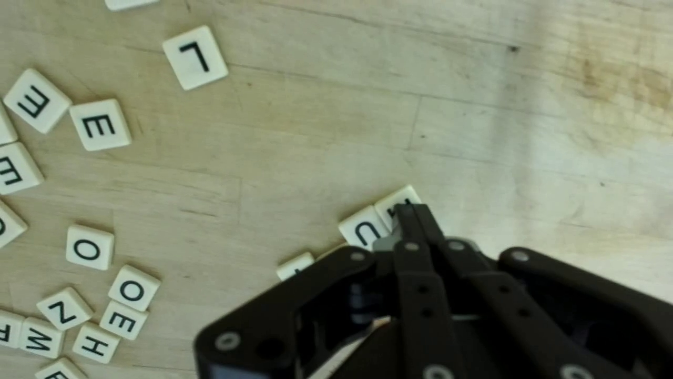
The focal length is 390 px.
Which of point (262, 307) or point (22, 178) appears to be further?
point (22, 178)

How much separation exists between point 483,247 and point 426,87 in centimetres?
8.0

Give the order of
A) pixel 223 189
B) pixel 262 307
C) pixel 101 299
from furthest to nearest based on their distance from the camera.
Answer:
pixel 101 299 > pixel 223 189 > pixel 262 307

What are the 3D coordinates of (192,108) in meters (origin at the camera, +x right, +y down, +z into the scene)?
(-0.060, -0.034, 0.156)

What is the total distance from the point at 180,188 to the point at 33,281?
0.091 metres

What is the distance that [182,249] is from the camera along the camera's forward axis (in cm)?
18.0

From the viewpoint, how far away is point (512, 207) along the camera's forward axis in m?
0.173

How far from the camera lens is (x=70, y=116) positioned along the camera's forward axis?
0.156 metres

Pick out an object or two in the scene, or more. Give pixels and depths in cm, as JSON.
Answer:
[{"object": "end letter", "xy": [397, 199], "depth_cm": 17.1}]

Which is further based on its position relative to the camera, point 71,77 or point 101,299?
point 101,299

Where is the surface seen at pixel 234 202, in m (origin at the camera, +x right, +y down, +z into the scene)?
(-0.047, 0.005, 0.172)

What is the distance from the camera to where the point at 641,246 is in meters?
0.181

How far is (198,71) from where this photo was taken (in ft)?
0.485

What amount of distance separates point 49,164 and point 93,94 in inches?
1.52

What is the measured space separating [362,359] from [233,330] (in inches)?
1.18

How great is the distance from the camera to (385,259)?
12.9 centimetres

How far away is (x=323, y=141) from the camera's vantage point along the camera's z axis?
162 millimetres

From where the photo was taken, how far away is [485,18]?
145 mm
